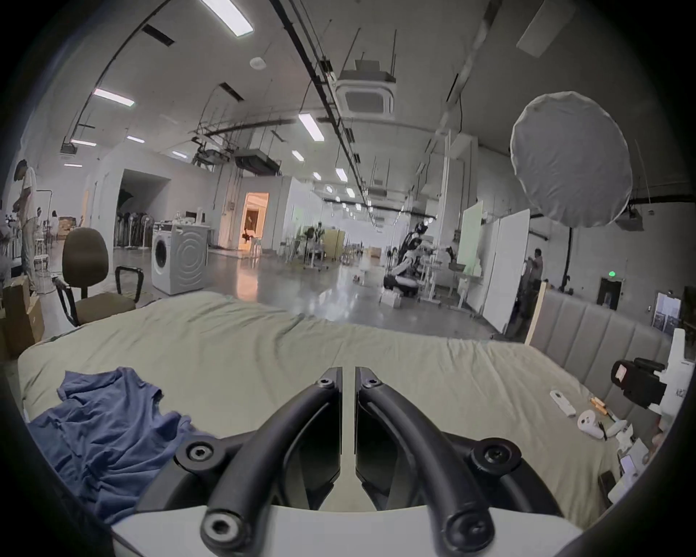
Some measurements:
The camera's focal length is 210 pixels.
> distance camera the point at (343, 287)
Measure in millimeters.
4028 millimeters
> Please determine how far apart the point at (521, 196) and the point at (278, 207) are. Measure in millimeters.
8663 millimeters
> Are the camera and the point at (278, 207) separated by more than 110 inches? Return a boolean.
true
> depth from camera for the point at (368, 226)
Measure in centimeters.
708.1 centimeters
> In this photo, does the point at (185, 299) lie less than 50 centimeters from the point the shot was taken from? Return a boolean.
false
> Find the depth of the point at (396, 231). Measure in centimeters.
691.7 centimeters
